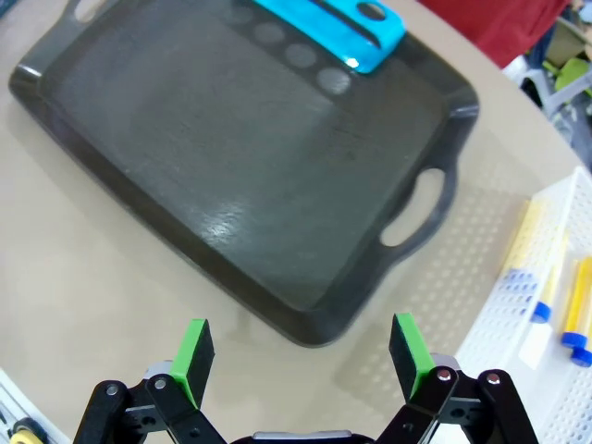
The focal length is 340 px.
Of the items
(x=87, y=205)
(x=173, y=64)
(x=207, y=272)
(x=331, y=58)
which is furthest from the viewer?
(x=331, y=58)

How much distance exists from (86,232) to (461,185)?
13.19 inches

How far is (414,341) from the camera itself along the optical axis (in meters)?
0.111

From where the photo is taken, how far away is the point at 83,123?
0.810ft

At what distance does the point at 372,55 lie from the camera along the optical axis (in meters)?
0.258

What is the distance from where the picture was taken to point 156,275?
245 mm

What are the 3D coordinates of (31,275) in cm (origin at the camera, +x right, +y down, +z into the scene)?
(-23.2, 4.2, 22.7)

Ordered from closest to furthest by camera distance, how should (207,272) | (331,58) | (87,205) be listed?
(207,272) → (87,205) → (331,58)

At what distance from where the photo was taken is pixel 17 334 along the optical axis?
21.7cm

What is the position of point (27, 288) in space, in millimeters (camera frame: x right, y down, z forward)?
(-237, 54, 225)

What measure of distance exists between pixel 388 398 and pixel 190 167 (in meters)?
0.252

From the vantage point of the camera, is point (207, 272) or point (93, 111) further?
point (93, 111)

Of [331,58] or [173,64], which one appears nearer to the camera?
[173,64]

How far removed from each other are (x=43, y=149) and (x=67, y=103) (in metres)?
0.048

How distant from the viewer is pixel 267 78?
0.274 meters

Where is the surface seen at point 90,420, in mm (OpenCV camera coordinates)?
(-58, 55, 71)

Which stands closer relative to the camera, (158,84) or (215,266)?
(215,266)

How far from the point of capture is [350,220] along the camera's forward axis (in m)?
0.267

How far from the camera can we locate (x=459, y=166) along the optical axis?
29.3cm

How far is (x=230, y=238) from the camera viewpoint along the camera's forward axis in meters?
0.252

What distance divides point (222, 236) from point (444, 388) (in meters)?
0.198

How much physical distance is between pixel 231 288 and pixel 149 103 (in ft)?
0.566

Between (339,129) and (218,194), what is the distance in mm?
114
